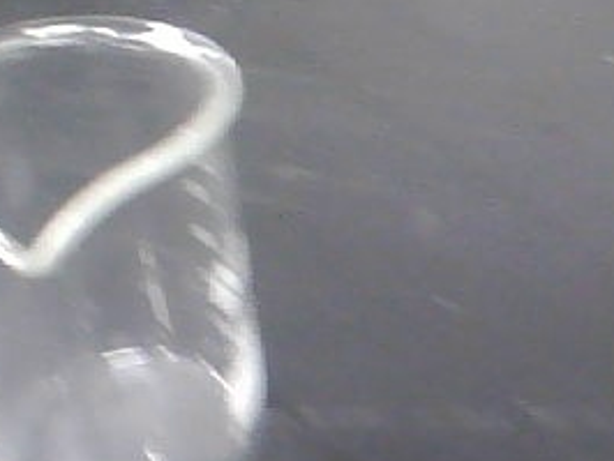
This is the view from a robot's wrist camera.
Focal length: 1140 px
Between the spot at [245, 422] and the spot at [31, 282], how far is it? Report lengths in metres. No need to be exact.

~0.06 m

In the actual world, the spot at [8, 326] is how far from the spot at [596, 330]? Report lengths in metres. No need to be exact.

~0.12 m

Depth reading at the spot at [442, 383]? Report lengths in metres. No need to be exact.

~0.23 m

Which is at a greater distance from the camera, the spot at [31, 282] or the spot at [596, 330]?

the spot at [596, 330]

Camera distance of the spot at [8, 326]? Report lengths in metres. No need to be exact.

~0.19 m

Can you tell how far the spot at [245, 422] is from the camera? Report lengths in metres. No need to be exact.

~0.22 m

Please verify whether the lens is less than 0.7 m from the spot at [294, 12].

yes

